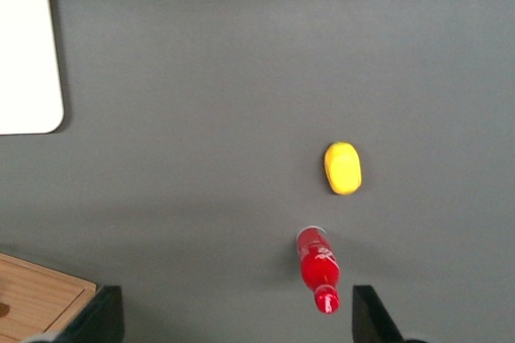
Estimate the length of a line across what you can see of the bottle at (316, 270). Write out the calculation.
Real size ≈ 4.8 cm
Opposite edges: (302, 276), (336, 264)
Size in the image = √((336 − 302)² + (276 − 264)²) = 36 px
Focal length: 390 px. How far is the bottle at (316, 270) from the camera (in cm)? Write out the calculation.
Distance = focal length × real size / size in the image = 390 × 4.8 / 36 = 52.0 cm
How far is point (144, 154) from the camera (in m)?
0.61
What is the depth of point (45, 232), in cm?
64.4
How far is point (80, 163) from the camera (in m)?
0.62
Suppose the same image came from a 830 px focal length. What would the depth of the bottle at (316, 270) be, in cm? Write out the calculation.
Distance = focal length × real size / size in the image = 830 × 4.8 / 36 = 110.7 cm
